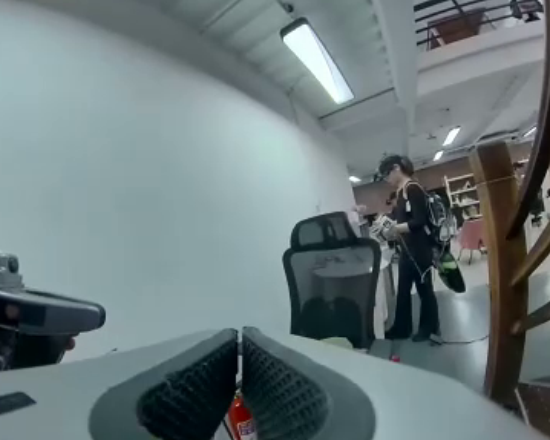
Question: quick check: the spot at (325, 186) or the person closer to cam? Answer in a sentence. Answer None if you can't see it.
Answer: Of the spot at (325, 186) and the person, the lower depth value goes to the person.

